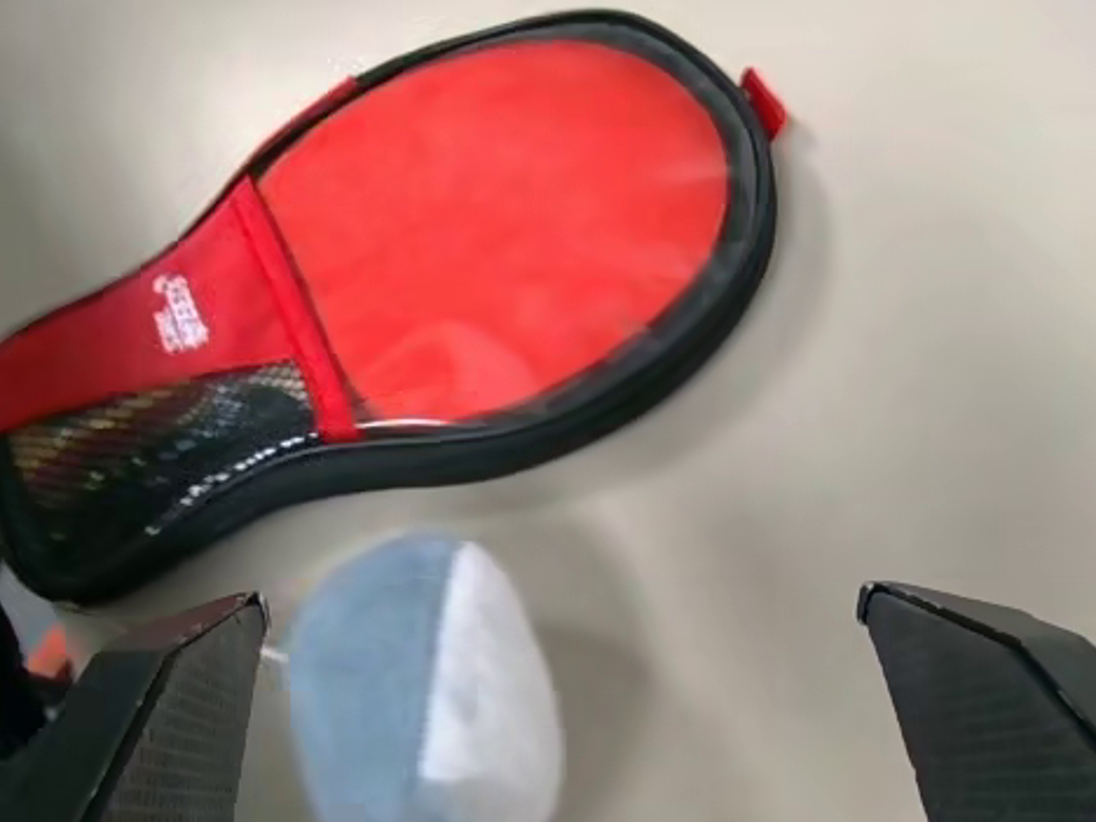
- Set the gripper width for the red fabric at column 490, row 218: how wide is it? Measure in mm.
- About 135 mm
